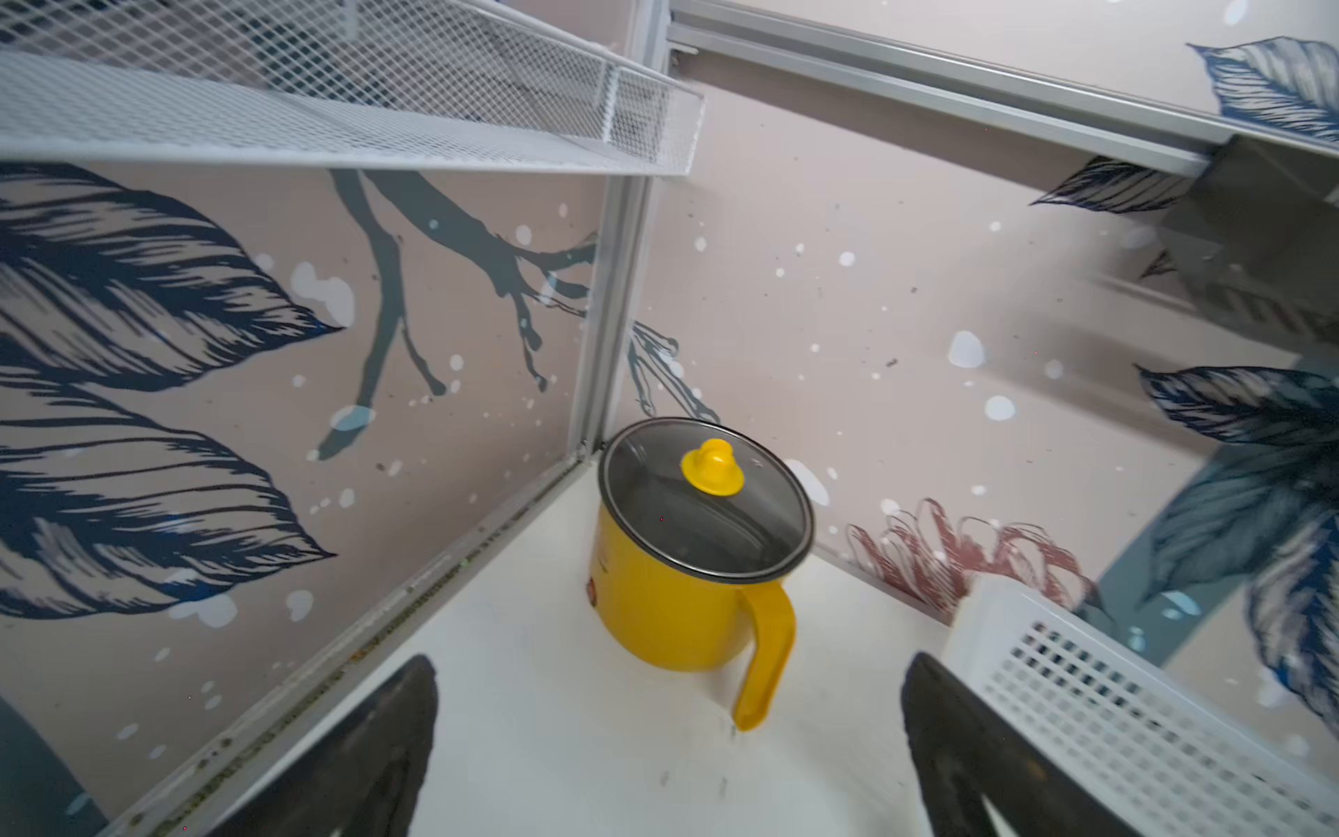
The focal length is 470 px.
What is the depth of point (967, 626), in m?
0.338
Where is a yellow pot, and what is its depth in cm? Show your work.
Position in the image: (704, 536)
Opposite edges: (594, 553), (781, 586)
Apparent size = sqrt((781 - 594)**2 + (586 - 553)**2) = 190 px
Physical size ~ 13.7 cm
Distance = focal length * physical size / apparent size = 470 * 13.7 / 190 = 33.9 cm
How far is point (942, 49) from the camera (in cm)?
35.8
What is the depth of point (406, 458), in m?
0.373
